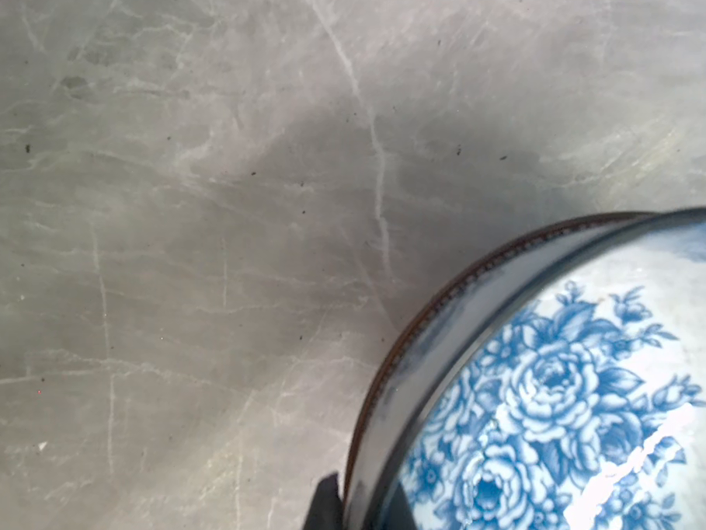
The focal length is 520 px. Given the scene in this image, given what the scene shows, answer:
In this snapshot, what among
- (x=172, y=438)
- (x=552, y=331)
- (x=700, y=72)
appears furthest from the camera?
(x=172, y=438)

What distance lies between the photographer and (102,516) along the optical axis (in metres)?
0.185

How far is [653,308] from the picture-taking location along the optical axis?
120 millimetres

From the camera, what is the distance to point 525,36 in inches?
6.00

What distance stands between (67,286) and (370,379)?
0.336 feet

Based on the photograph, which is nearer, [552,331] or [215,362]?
[552,331]

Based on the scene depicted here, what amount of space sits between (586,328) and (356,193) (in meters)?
0.075

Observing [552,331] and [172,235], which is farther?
[172,235]

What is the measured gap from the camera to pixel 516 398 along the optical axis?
0.126 m

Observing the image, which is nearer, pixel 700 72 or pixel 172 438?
pixel 700 72

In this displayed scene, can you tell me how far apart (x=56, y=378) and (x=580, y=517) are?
0.162m

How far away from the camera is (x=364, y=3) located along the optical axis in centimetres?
15.4

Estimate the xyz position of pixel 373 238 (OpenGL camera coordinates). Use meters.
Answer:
(0.007, 0.009, -0.165)

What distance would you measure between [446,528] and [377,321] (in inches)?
2.44

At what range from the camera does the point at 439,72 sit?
0.511 feet

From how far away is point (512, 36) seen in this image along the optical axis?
0.501ft

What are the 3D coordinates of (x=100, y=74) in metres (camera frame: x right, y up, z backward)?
(-0.080, 0.057, -0.162)

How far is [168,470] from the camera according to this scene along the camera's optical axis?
181mm

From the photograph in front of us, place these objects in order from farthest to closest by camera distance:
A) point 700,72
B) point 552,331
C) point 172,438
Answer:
point 172,438
point 700,72
point 552,331

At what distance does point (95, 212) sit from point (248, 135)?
5.6cm

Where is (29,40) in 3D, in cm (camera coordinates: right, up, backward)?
(-10.3, 6.8, -16.2)

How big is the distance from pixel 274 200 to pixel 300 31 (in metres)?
0.050

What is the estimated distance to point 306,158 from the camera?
162 millimetres
